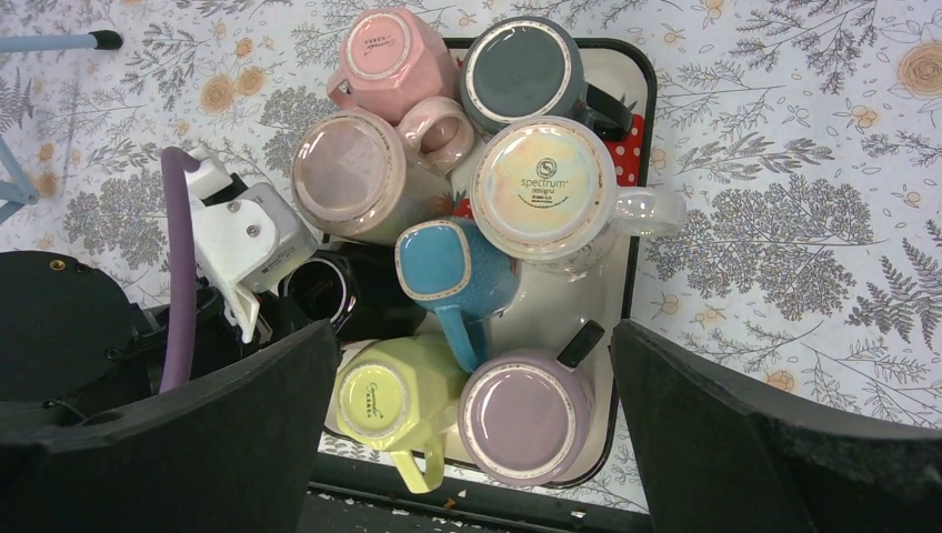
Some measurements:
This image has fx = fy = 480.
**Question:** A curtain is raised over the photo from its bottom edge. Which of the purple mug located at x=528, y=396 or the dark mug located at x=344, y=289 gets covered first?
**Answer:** The purple mug

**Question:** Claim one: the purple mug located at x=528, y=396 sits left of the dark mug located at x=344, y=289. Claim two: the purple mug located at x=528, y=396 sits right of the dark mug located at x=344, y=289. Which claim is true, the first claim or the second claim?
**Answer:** The second claim

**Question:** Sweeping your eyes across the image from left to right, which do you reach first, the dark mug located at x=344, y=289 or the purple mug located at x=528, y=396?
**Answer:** The dark mug

